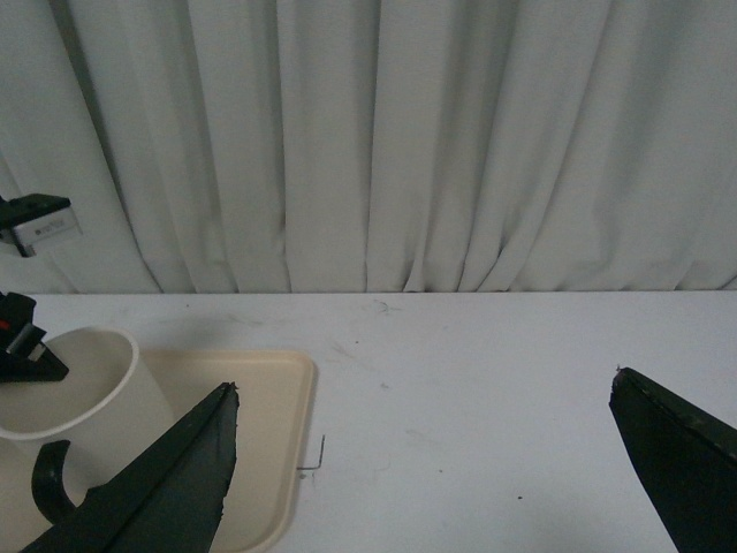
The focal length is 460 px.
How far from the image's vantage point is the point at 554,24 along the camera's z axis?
1.360 ft

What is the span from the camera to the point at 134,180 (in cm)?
51.1

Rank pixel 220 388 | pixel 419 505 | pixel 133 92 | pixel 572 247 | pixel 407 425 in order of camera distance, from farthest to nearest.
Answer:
pixel 572 247 > pixel 133 92 > pixel 407 425 > pixel 419 505 > pixel 220 388

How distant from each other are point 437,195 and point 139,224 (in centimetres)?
35.3

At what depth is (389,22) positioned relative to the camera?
41.0 centimetres

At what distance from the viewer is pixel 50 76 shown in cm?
44.3

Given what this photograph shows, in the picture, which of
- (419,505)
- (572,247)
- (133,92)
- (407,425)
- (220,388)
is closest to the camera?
(220,388)

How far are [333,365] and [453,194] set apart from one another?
23.7 centimetres

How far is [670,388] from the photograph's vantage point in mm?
468

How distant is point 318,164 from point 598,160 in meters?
0.306

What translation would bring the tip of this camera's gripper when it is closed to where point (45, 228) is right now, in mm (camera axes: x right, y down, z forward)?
(-213, -56, 188)

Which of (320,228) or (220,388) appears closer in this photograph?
(220,388)

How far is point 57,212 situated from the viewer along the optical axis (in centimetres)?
29.3

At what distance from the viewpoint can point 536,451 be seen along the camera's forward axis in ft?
1.325

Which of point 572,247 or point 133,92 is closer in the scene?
point 133,92

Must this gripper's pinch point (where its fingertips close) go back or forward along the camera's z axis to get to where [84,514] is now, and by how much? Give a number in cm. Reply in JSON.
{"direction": "back", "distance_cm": 3.6}

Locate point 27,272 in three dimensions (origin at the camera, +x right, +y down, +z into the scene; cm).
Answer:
(-44.7, -1.3, 59.4)

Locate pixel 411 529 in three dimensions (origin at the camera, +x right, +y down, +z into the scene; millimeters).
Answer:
(32, 186, 342)

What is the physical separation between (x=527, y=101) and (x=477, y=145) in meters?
0.067

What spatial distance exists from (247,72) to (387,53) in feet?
0.443

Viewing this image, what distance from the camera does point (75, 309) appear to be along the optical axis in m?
0.593

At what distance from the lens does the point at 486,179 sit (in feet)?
1.656

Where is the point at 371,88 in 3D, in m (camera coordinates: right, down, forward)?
(0.002, -0.193, 0.455)

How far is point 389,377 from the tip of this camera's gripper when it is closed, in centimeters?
39.2

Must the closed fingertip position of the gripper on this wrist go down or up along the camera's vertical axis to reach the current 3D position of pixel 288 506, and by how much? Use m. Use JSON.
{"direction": "down", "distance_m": 0.148}

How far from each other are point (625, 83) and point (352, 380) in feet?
1.348
